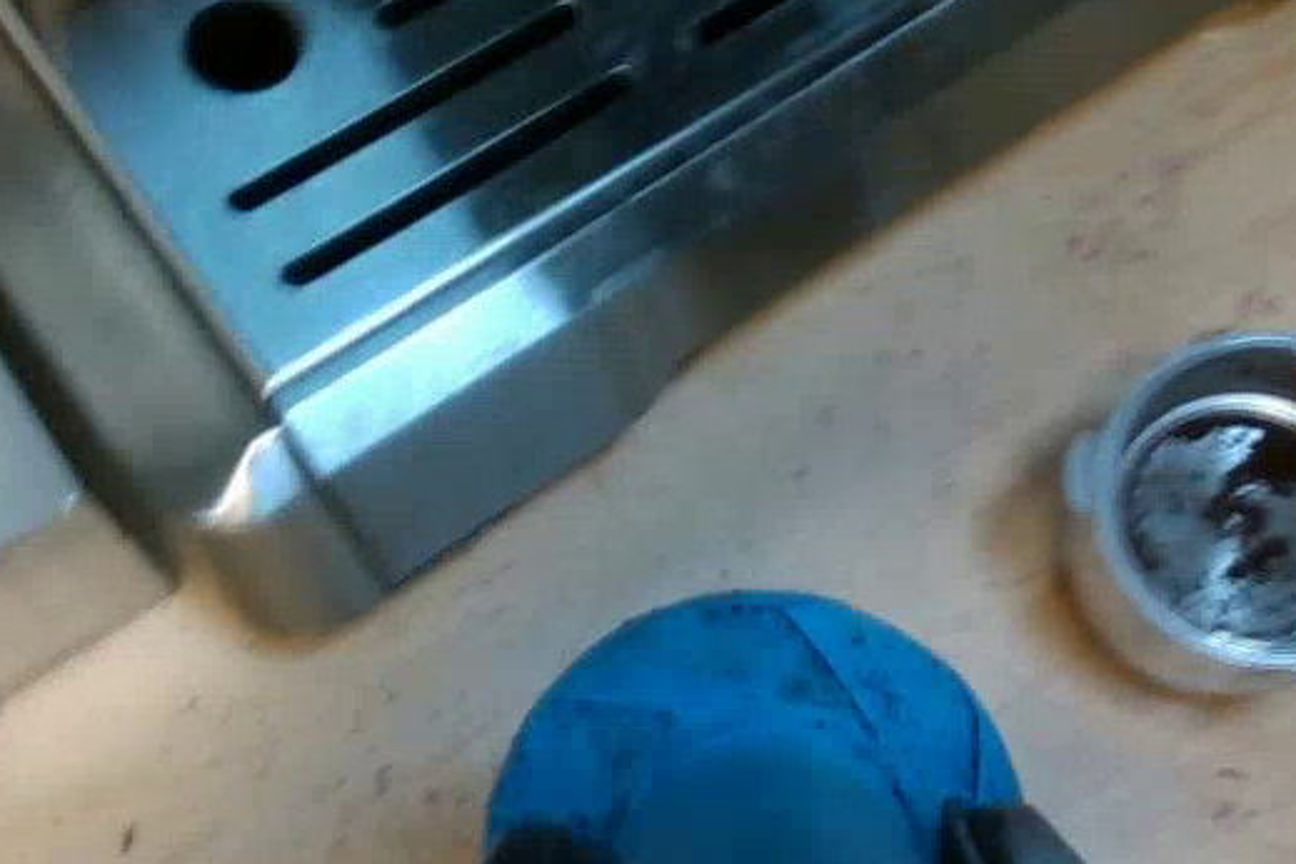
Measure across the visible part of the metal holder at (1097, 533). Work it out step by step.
Actual span ≈ 6.3 cm
Edges: (1256, 333), (1256, 690)
Span in pixels = 690 − 333 = 357 px
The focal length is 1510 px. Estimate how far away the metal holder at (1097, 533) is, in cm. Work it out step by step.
Distance = focal length × actual span ÷ span in pixels = 1510 × 6.3 ÷ 357 = 26.6 cm
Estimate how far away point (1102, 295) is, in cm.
31.6
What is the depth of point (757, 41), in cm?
26.1
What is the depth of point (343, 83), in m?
0.253
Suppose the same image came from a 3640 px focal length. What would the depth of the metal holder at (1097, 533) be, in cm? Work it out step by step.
Distance = focal length × actual span ÷ span in pixels = 3640 × 6.3 ÷ 357 = 64.2 cm
